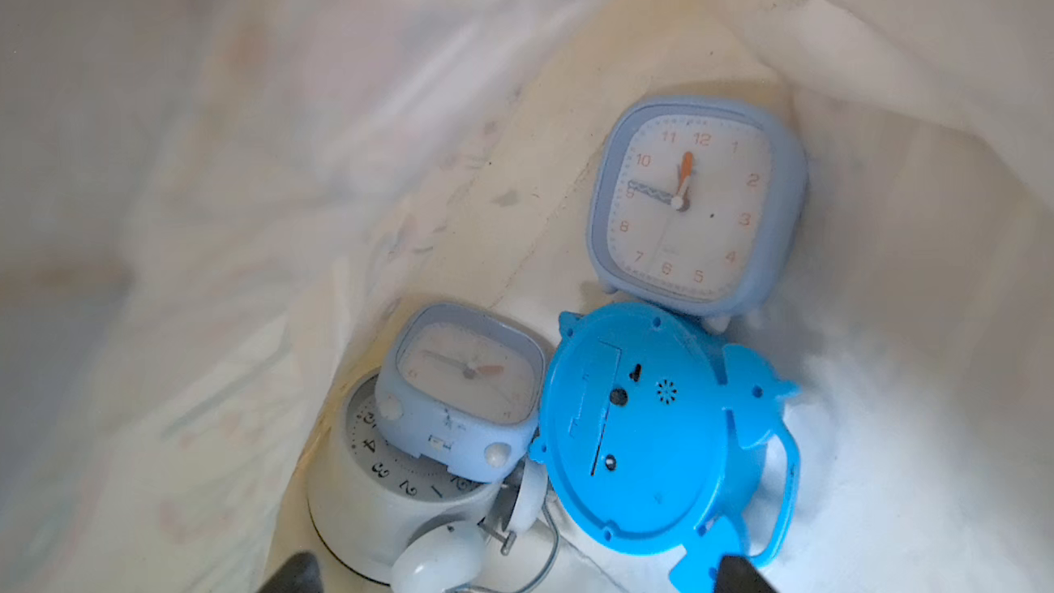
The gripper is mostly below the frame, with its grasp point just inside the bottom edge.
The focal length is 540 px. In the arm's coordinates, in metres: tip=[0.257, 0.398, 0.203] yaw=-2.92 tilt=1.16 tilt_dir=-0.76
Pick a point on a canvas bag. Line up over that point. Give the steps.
Canvas bag: pixel (941, 545)
Going straight down, the gripper lands at: (909, 562)
Offset right in the picture ≈ 0.011 m
Offset up in the picture ≈ 0.005 m
Picture right, in the arm's axes = (cos(yaw), sin(yaw)) = (cos(-2.92), sin(-2.92)) = (-0.976, -0.220)
Picture up, in the arm's axes = (-sin(yaw), cos(yaw)) = (0.220, -0.976)
Move = offset right × picture right + offset up × picture up = 0.011 × (-0.976, -0.220) + 0.005 × (0.220, -0.976) = (-0.010, -0.007) m
Target = tip + move = (0.257, 0.398) + (-0.010, -0.007) = (0.247, 0.391) m
Length of the move = √((-0.010)² + (-0.007)²) = 0.012 m
Lined up already (within 0.02 m)? 0.012 < 0.02, so yes
